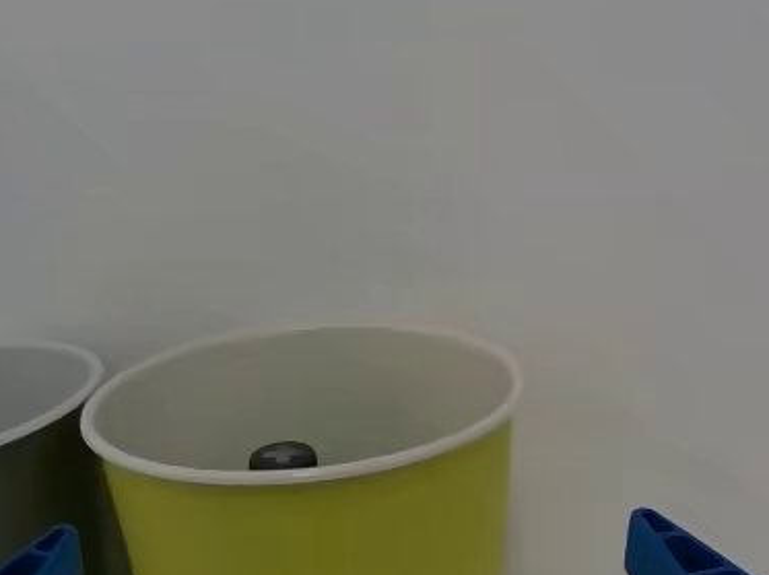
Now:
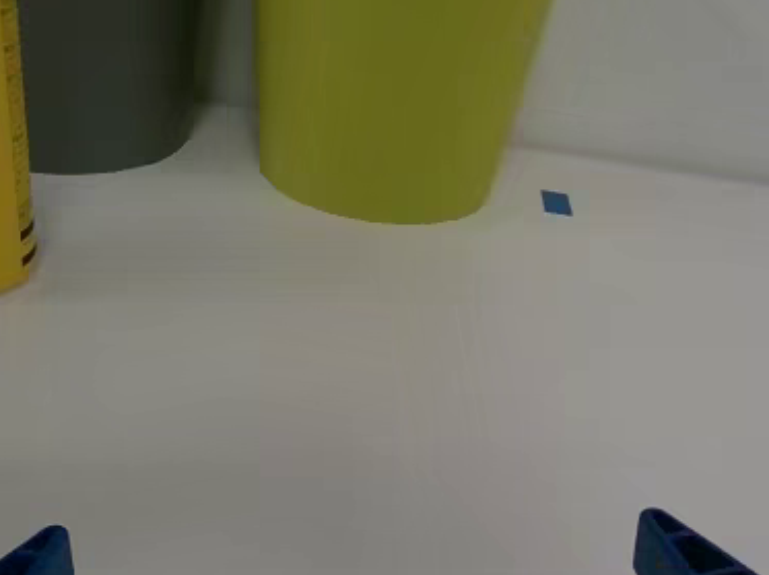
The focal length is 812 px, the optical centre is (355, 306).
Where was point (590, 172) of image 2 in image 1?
out of view
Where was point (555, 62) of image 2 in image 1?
[534, 553]
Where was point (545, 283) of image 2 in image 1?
out of view
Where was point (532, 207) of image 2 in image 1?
out of view
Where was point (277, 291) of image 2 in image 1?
out of view
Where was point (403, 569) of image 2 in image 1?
out of view
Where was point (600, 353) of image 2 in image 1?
out of view
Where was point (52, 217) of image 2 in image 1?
out of view
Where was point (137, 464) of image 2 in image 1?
out of view
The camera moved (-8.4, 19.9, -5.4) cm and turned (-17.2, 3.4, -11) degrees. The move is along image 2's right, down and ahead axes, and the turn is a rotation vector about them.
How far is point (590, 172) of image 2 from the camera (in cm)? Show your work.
In image 1: out of view, so can't triangulate
Estimated depth ≈ 61.3 cm
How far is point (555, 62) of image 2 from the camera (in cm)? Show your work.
In image 1: (534, 553)
Lens distortion: small
Corrected for the turn = (534, 553) rotated by (17.2, -3.4, 11) degrees = (452, 325)
Shift in y = 325 - 62 = 263 px
Pixels from centre = 325 - 306 = 19 px
Depth = (focal length * move down - pixels from centre * move ahead) / shift = (812 * 19.9 - 19 * (-5.4)) / 263 = (16158.8 - (-102.6)) / 263 = 16261.4 / 263 = 61.8 cm
